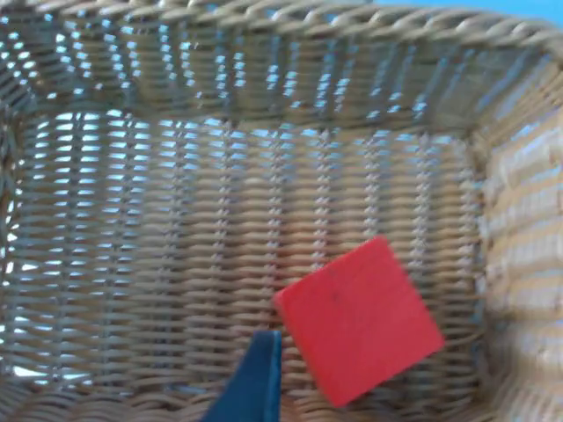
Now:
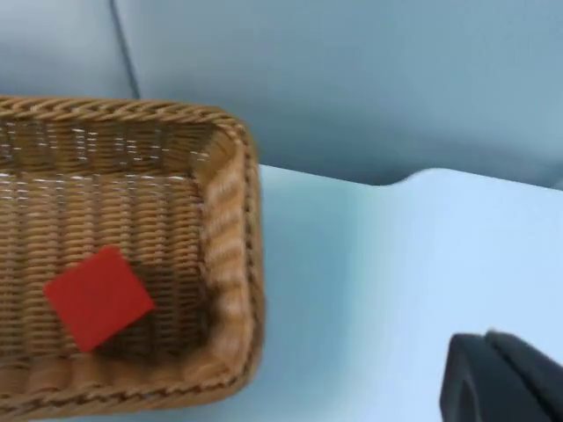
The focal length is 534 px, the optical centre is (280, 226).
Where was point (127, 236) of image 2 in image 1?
[374, 224]
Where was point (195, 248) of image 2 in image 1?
[471, 250]
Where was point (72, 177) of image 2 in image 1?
[303, 131]
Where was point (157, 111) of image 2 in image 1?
[457, 24]
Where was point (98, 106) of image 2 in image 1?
[369, 14]
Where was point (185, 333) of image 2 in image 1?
[453, 379]
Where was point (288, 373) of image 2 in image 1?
out of view
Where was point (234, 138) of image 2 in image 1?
out of view
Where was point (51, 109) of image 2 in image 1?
[301, 17]
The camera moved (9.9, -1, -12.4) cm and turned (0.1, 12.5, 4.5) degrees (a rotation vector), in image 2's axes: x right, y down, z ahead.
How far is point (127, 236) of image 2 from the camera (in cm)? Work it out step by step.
In image 1: (374, 224)
Lens distortion: small
Corrected for the turn = (374, 224) rotated by (-0.1, -12.5, -4.5) degrees = (256, 222)
Shift in x = 256 − 127 = 129 px
Pixels from centre = 256 − 280 = -24 px
Depth = (focal length × move right − pixels from centre × move ahead) ÷ shift = (534 × 9.9 − (-24) × (-12.4)) ÷ 129 = (5286.6 − 297.6) ÷ 129 = 4989 ÷ 129 = 38.7 cm
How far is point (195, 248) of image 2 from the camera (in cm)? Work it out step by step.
In image 1: (471, 250)
Lens distortion: small
Corrected for the turn = (471, 250) rotated by (-0.1, -12.5, -4.5) degrees = (349, 240)
Shift in x = 349 − 195 = 154 px
Pixels from centre = 349 − 280 = 69 px
Depth = (focal length × move right − pixels from centre × move ahead) ÷ shift = (534 × 9.9 − 69 × (-12.4)) ÷ 154 = (5286.6 − (-855.6)) ÷ 154 = 6142.2 ÷ 154 = 39.9 cm
